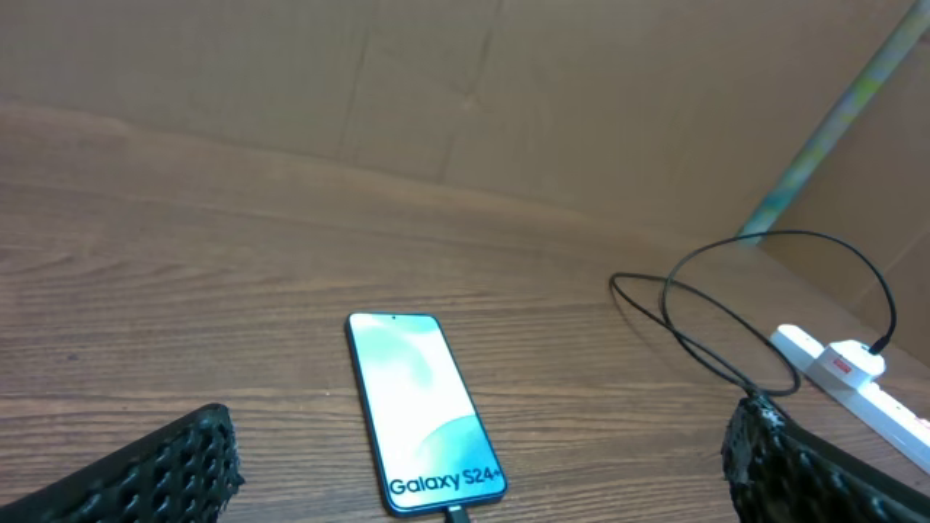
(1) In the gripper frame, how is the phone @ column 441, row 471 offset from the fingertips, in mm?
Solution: 14mm left, 157mm down, 121mm forward
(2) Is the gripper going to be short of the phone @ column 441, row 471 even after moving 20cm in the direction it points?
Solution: No
